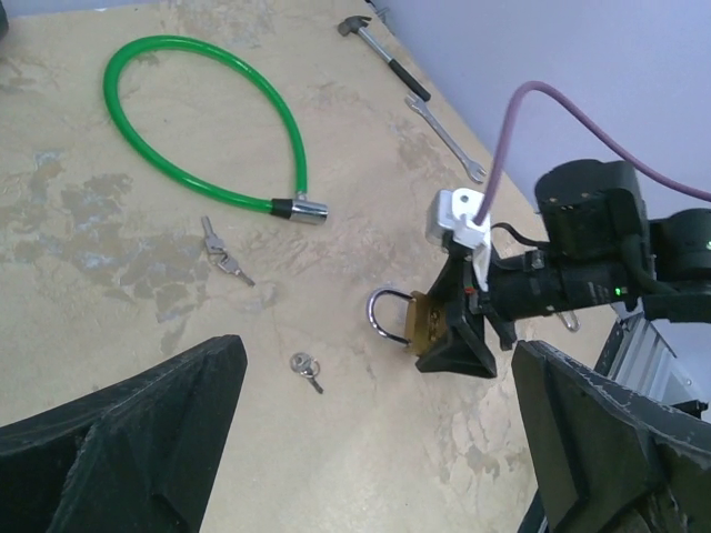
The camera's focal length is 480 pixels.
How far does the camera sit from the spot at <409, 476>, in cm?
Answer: 46.0cm
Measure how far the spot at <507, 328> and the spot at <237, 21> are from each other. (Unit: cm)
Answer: 49.8cm
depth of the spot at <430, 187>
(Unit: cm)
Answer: 65.6cm
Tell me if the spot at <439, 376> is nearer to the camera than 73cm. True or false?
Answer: true
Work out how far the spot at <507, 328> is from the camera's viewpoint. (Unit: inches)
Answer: 16.1in
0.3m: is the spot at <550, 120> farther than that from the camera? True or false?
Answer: true
